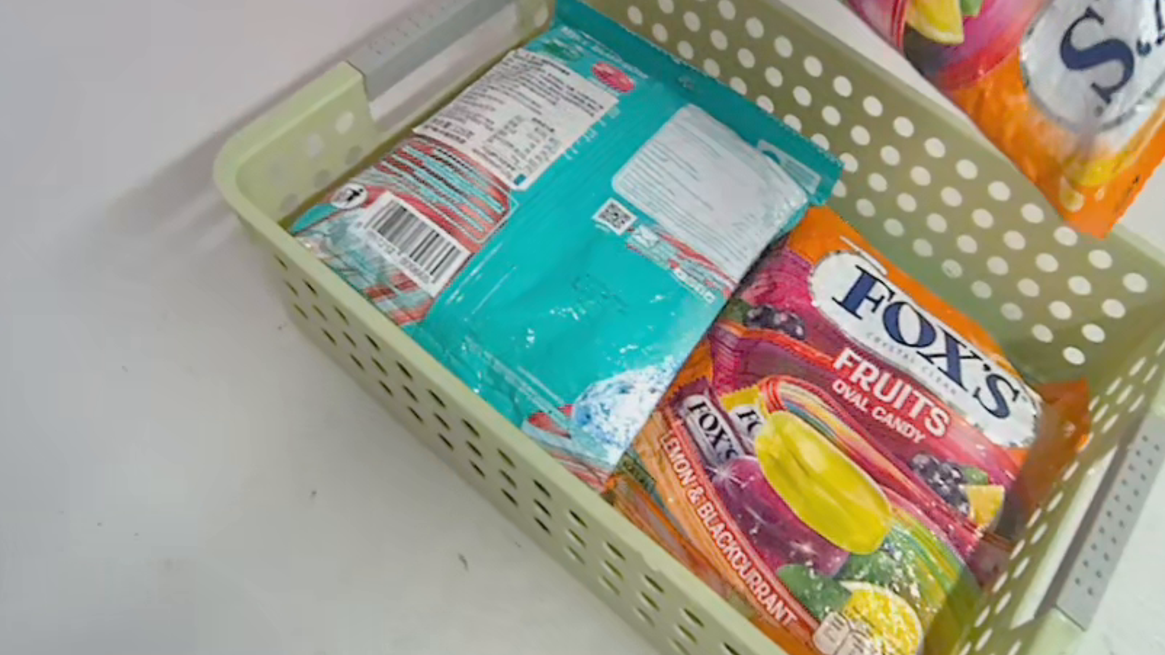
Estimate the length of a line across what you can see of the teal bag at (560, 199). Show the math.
Physical size ≈ 12.6 cm
Edge pixels: (443, 105), (713, 321)
Apparent size = √((713 − 443)² + (321 − 105)²) = 346 px
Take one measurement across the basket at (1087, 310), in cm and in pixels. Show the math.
Physical size ≈ 29.9 cm
Edge pixels: (413, 11), (1090, 610)
Apparent size = √((1090 − 413)² + (610 − 11)²) = 904 px
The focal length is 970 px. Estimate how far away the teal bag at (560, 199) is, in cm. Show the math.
Distance = focal length × physical size / apparent size = 970 × 12.6 / 346 = 35.3 cm
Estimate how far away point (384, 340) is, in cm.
30.9
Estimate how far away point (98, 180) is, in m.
0.42
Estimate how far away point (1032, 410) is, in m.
0.38
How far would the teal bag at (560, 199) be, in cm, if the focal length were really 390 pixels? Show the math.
Distance = focal length × physical size / apparent size = 390 × 12.6 / 346 = 14.2 cm
